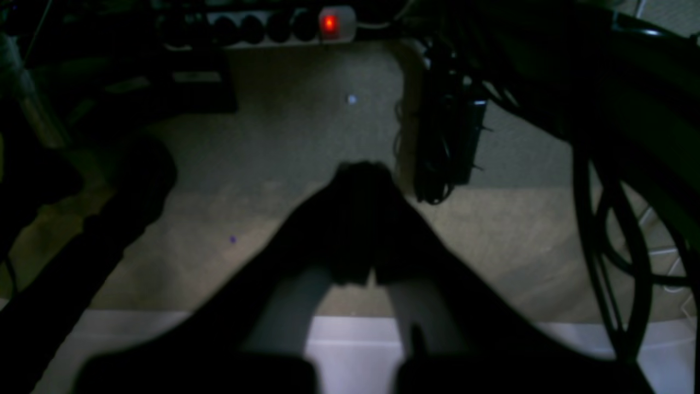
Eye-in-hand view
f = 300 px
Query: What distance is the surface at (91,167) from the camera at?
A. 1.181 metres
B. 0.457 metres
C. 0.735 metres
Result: C. 0.735 metres
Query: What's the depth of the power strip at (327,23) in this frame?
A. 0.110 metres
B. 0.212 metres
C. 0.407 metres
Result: C. 0.407 metres
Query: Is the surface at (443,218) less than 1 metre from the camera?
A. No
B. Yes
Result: B. Yes
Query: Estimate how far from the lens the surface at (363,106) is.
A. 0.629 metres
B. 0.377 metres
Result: A. 0.629 metres
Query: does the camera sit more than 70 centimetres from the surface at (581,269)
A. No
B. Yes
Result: B. Yes
